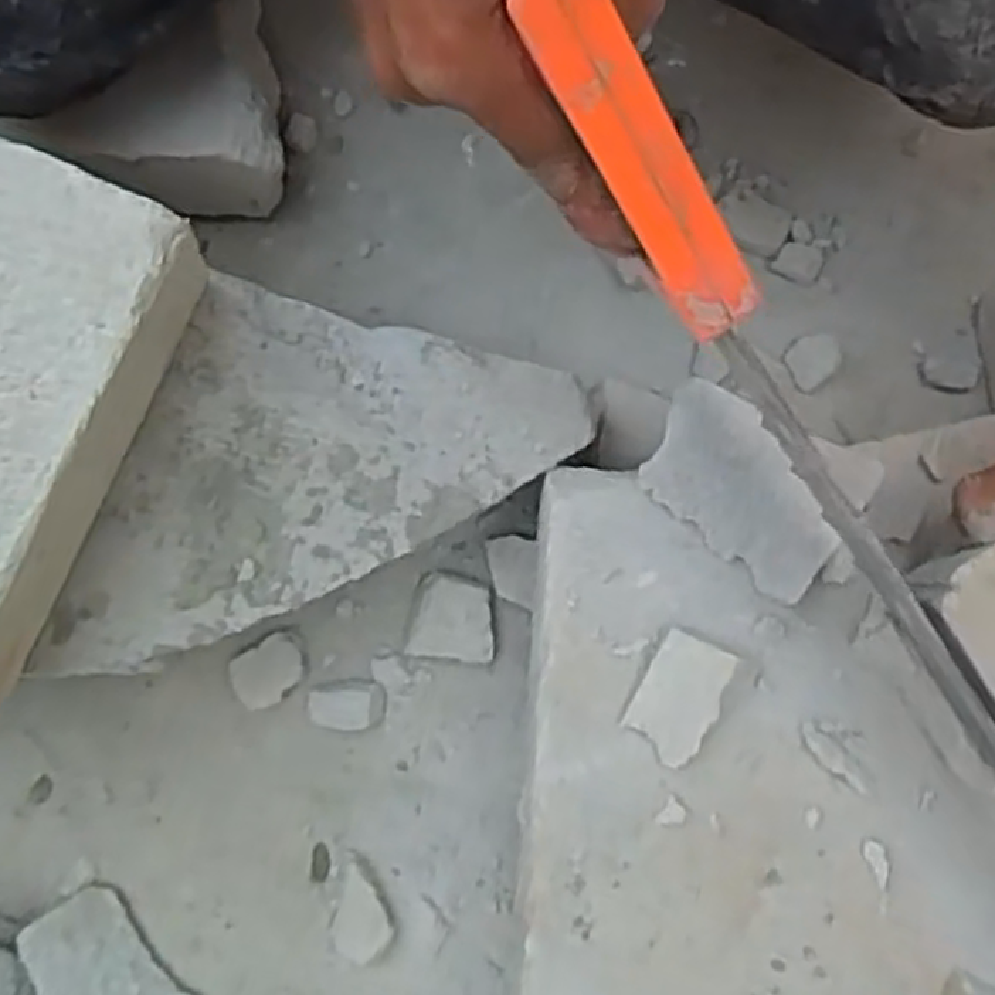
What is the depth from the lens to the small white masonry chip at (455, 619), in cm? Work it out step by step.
Edges: (450, 574), (450, 662)
True size across the view ≈ 3.9 cm
Size in pixels = 662 - 574 = 88 px
Focal length ≈ 1080 px
Depth = focal length * true size / size in pixels = 1080 * 3.9 / 88 = 47.9 cm
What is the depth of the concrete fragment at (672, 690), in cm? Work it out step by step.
Edges: (722, 648), (661, 764)
True size across the view ≈ 4.8 cm
Size in pixels = sqrt((722 - 661)^2 + (764 - 648)^2) = 131 px
Depth = focal length * true size / size in pixels = 1080 * 4.8 / 131 = 39.6 cm
